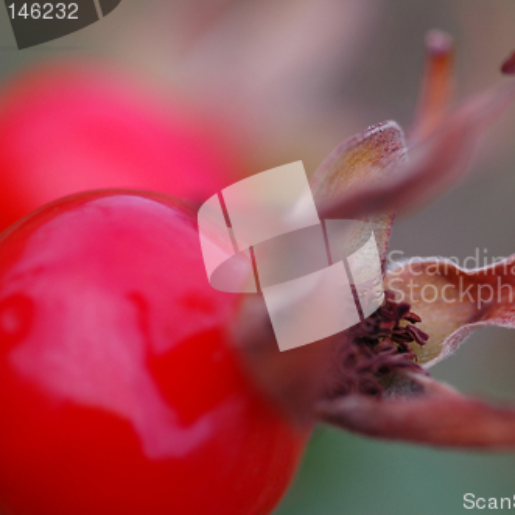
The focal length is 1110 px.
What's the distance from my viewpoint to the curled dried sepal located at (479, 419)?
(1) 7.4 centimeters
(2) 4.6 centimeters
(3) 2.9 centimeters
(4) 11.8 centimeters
2
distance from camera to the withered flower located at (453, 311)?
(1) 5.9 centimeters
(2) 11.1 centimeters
1
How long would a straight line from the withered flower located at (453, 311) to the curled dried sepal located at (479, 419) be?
1.4 centimeters.
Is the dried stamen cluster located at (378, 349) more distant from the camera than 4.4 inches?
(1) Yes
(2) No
2
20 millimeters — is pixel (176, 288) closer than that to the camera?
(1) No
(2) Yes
1
